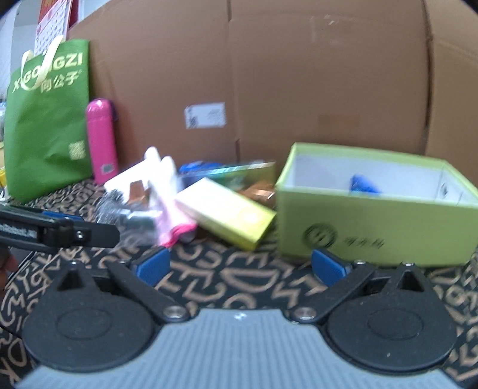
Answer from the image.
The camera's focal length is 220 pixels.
Q1. Do you think the yellow-green flat box @ <227, 215> or the lime-green box @ <373, 221> is closer to the camera? Return JSON.
A1. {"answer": "lime-green box"}

Q2. I'm about to grab the yellow-green flat box @ <227, 215>. How wide is it, in centimeters? Return JSON.
A2. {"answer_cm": 6.4}

Q3. How far off is the pink flask from whoever took this picture, in centimeters? Return JSON.
A3. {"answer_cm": 44.3}

Q4. Estimate the camera's range to the black cloth. Measure in centimeters. Return JSON.
A4. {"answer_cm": 21.0}

